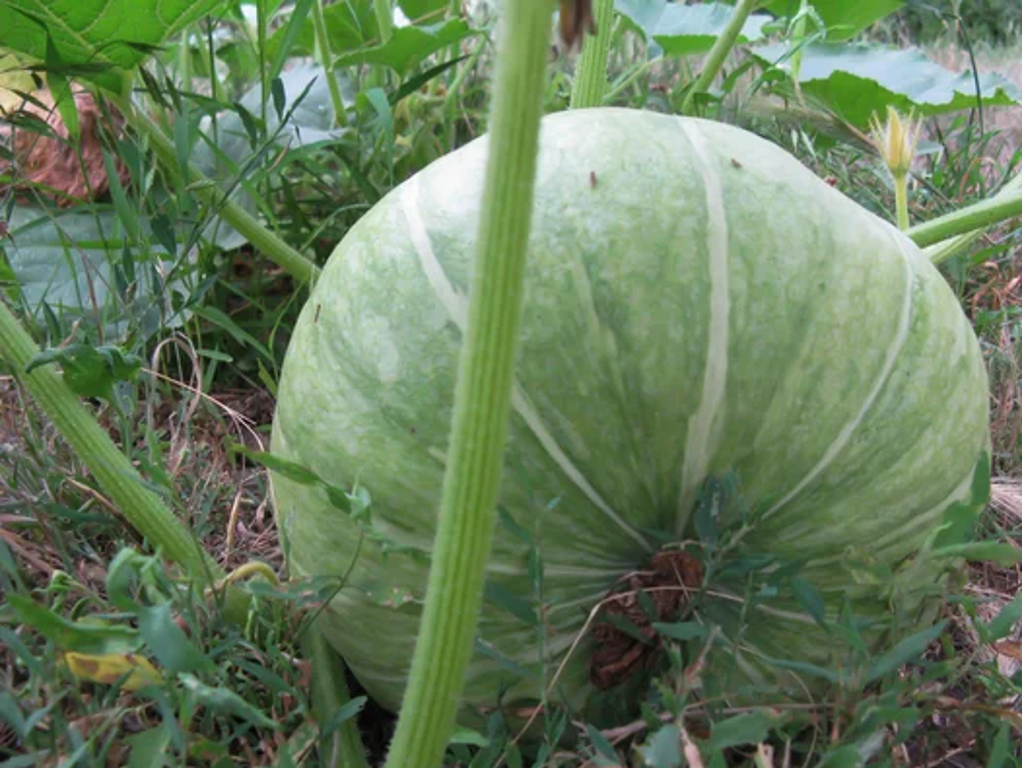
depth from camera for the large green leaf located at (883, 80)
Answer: ~1.120 m
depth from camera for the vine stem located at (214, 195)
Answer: ~0.761 m
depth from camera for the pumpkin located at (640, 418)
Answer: ~0.605 m
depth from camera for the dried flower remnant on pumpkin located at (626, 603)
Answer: ~0.632 m
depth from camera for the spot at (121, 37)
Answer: ~0.760 m
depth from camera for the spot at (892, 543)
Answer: ~0.632 m
